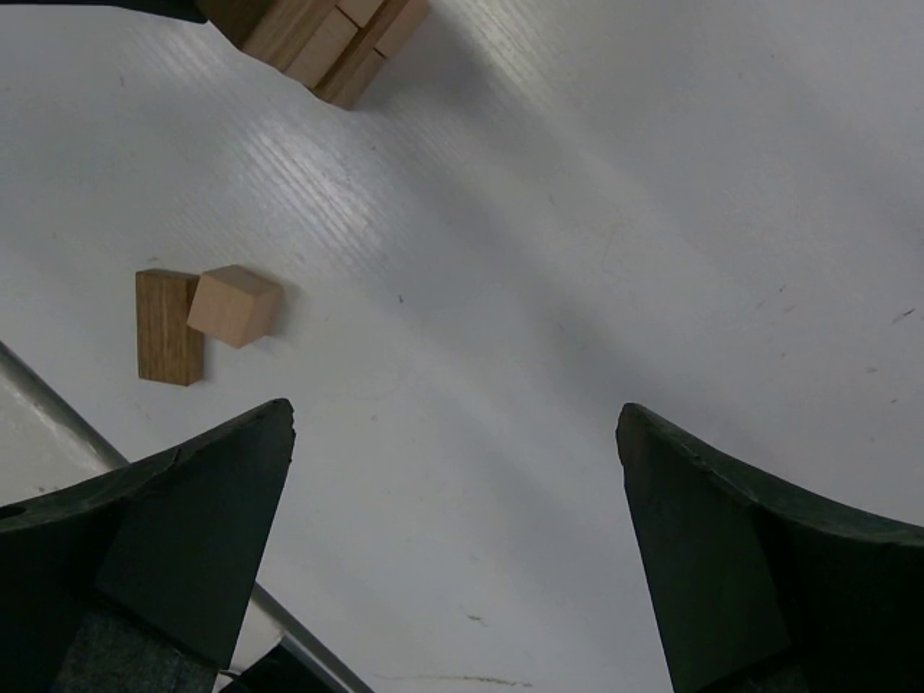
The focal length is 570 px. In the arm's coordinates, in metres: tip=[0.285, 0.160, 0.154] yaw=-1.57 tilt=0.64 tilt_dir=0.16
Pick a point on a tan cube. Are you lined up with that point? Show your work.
Tan cube: pixel (236, 303)
Where the gripper would land if it went straight down: (500, 311)
Gap right in the image ≈ -0.125 m
Gap up in the image ≈ 0.007 m
Image right, in the arm's axes = (cos(yaw), sin(yaw)) = (cos(-1.57), sin(-1.57)) = (0.001, -1.000)
Image up, in the arm's axes = (-sin(yaw), cos(yaw)) = (1.000, 0.001)
Move = gap right × image right + gap up × image up = -0.125 × (0.001, -1.000) + 0.007 × (1.000, 0.001) = (0.007, 0.125) m
Goal = tip + move = (0.285, 0.160) + (0.007, 0.125) = (0.292, 0.285) m
Length of the move = √(0.007² + 0.125²) = 0.125 m
Lined up (within 0.02 m)? 0.125 ≥ 0.02, so no
